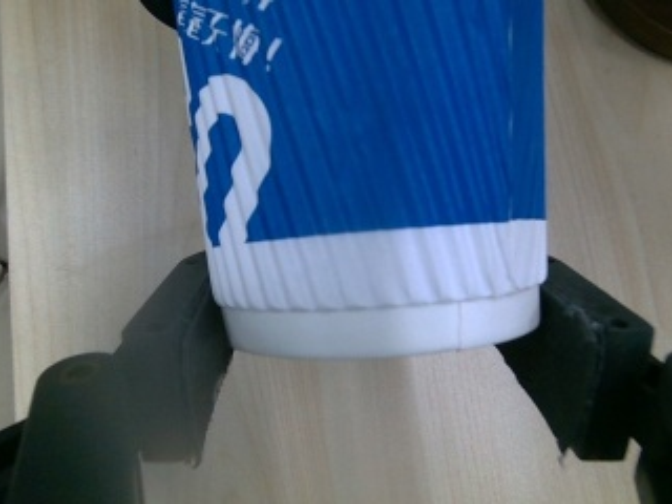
Between the point at [402, 370] and the point at [620, 387], the more distant from the lens is the point at [402, 370].
The point at [528, 227] is at a depth of 2.7 in.
In this photo, of the point at [334, 198] and the point at [64, 135], the more distant one is the point at [64, 135].
The camera is separated from the point at [334, 324] by 2.5 in.
From the viewpoint of this photo, the point at [526, 82] is 2.5 in away.
The vector from the point at [334, 324] to the point at [526, 82] has a length of 1.7 in.
